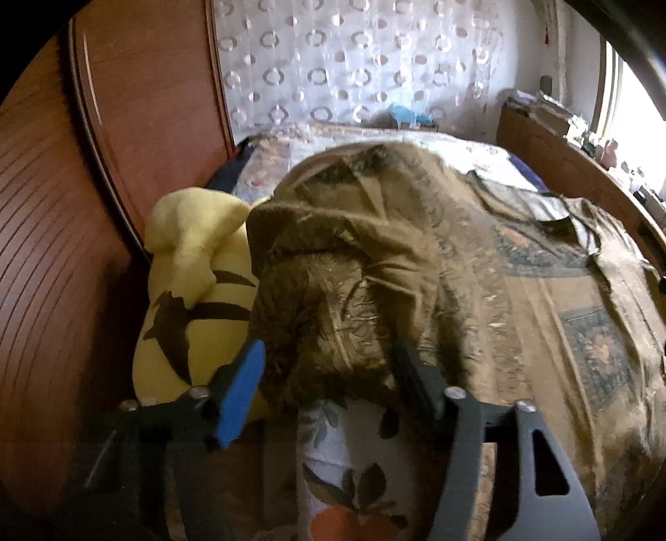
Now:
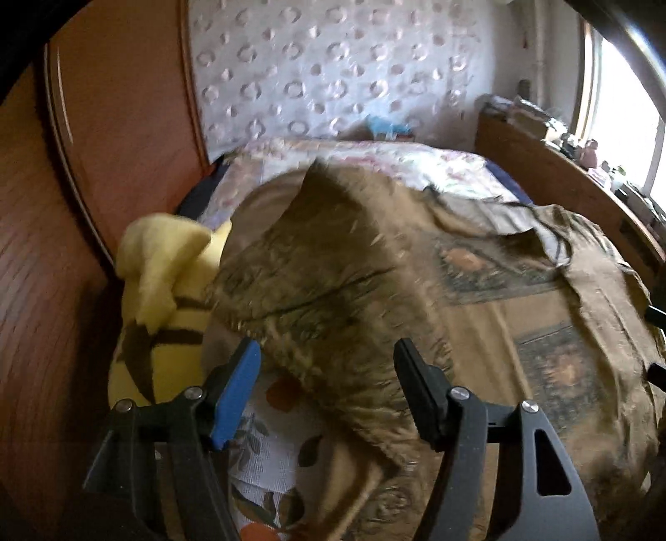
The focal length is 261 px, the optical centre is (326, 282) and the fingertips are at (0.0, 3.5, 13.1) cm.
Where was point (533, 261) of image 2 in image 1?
[568, 246]
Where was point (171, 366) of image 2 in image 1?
[210, 342]
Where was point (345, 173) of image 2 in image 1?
[401, 149]
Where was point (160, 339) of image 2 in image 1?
[198, 314]
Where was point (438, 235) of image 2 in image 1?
[488, 215]
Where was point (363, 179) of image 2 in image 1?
[418, 155]
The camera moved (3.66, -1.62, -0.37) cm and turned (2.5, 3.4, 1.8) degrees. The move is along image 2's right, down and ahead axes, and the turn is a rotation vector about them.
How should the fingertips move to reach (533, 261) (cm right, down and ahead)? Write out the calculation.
Match in image 1: (568, 246)
Lens distortion: too large to triangulate
Depth ≈ 21.7 cm
Right of the camera ≈ 22.6 cm
Down from the camera ≈ -2.3 cm
Offset = (right, down, depth) - fingertips = (22.6, -2.3, 21.7) - (0.0, 3.5, 13.1) = (22.6, -5.8, 8.6) cm
Between the fingers? no
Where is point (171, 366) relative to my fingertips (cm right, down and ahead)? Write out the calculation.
Match in image 1: (210, 342)
Lens distortion: too large to triangulate
Depth ≈ 22.9 cm
Right of the camera ≈ -16.3 cm
Down from the camera ≈ 8.9 cm
Offset = (right, down, depth) - fingertips = (-16.3, 8.9, 22.9) - (0.0, 3.5, 13.1) = (-16.3, 5.4, 9.8) cm
Between the fingers? no
